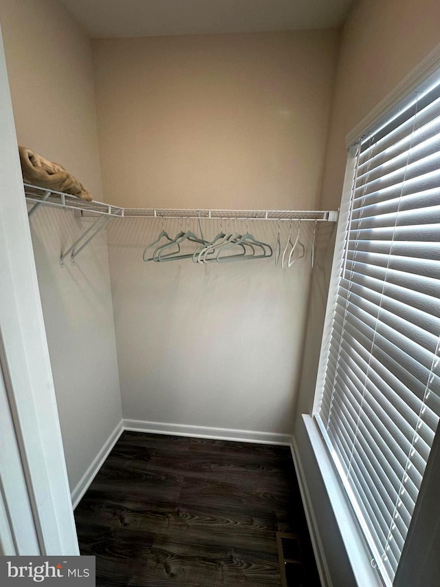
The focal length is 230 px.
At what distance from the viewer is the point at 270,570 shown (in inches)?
46.3

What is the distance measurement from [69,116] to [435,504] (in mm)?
2076

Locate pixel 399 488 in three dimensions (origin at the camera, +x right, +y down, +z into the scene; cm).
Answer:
(54, 59, 70)

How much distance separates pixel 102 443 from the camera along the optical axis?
1.74 metres

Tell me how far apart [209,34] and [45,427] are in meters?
2.02

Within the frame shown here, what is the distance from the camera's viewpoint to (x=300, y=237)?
1.54 m

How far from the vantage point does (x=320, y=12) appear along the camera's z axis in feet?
3.92

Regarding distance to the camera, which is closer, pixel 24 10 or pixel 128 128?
pixel 24 10

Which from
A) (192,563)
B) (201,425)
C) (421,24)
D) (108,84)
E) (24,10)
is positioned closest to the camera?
(421,24)

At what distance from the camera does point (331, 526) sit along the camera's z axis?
1.04 meters

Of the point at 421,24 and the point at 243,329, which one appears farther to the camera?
the point at 243,329

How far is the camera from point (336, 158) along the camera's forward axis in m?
1.28

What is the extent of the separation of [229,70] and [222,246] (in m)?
1.03

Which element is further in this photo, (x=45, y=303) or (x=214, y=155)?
(x=214, y=155)

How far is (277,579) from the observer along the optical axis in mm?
1145

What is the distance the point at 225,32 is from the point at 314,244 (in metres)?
1.33

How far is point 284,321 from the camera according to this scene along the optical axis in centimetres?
169

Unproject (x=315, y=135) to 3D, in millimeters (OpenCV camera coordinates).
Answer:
(577, -957, 1403)

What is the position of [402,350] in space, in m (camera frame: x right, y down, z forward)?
(0.56, 0.18, 0.71)

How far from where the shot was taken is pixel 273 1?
1156 mm

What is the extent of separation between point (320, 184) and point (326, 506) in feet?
5.69

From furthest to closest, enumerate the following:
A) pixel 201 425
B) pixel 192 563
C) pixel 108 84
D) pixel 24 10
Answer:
1. pixel 201 425
2. pixel 108 84
3. pixel 192 563
4. pixel 24 10

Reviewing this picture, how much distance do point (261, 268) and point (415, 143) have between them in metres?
0.99
